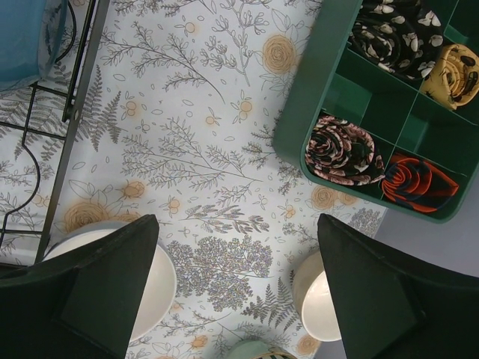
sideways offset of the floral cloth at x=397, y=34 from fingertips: 16.3 cm to the right
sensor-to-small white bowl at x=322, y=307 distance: 39.8 cm
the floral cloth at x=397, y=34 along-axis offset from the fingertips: 23.0 cm
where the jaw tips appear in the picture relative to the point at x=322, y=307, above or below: above
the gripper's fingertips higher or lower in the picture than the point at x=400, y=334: higher
